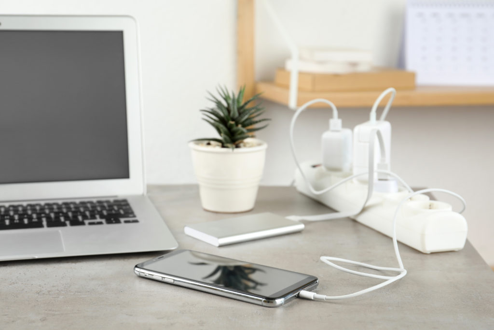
**Is the smartphone or the silver power bank the nearer one?**
The smartphone.

**Out of the spot at (x=78, y=149) and the spot at (x=453, y=248), which is closer in?**
The spot at (x=453, y=248).

**Which is farther from the spot the photo was taken from, the spot at (x=29, y=107) or the spot at (x=266, y=280)?**
The spot at (x=29, y=107).

**I'm wondering how far the smartphone at pixel (x=227, y=276) is from the silver power bank at pixel (x=242, y=229).**
Approximately 10.9 cm.

**Please determine how far apart the spot at (x=266, y=280) and the spot at (x=453, y=248) are.**
Approximately 17.5 cm.

**Can you measure the spot at (x=78, y=149) to the spot at (x=29, y=107)?**
Approximately 6.1 cm.

